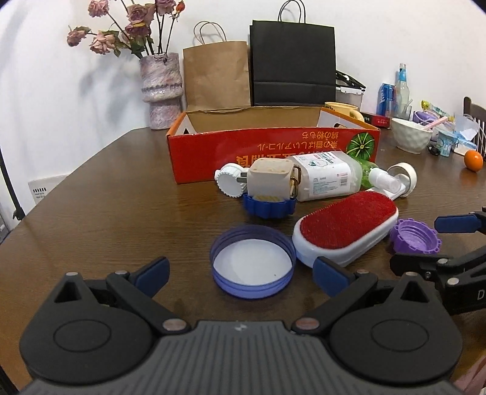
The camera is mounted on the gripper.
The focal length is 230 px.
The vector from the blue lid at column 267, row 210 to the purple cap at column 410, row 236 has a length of 15 cm.
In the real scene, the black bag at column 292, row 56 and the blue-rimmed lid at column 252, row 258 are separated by 60 cm, point to point.
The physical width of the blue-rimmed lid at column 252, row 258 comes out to 7 cm.
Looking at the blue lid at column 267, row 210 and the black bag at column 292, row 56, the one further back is the black bag.
